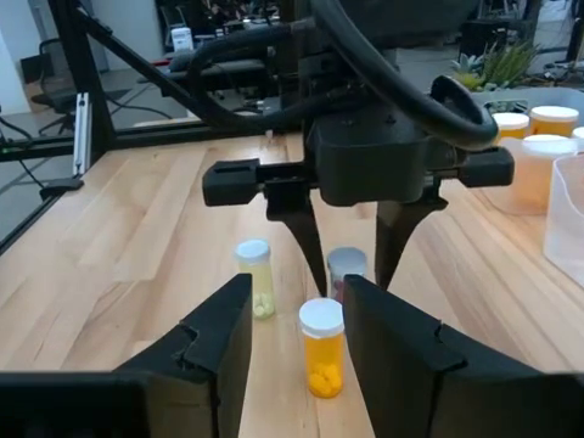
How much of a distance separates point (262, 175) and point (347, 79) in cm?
7.8

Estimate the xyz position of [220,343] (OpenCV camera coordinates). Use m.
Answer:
(-0.012, 0.021, 0.066)

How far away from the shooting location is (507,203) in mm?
421

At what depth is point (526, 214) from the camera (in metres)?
0.41

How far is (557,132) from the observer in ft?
1.50

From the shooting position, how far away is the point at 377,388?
84 mm

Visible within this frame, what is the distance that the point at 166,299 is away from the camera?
0.33 metres

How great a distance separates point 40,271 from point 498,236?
44.9 cm

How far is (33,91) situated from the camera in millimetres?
3480

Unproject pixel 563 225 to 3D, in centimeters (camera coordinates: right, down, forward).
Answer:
(21.5, 0.5, 32.3)

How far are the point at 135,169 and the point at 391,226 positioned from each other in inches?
18.79

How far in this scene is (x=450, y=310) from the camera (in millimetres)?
301

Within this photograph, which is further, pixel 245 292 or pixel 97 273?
pixel 97 273

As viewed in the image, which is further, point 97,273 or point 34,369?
point 97,273

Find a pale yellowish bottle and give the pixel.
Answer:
(254, 279)

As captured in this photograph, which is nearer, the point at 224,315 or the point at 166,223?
the point at 224,315

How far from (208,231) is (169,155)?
0.29m

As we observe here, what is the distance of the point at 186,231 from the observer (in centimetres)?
43.0
